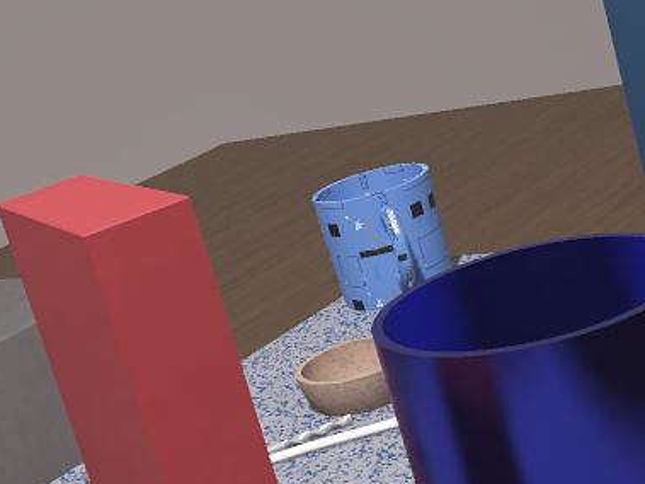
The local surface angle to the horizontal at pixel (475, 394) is 90°.
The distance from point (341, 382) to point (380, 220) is 7.2 in.
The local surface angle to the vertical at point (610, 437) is 1°.
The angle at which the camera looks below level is 14°.
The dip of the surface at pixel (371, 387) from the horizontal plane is 80°.
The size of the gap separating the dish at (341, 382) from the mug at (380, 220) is 3.5 in.
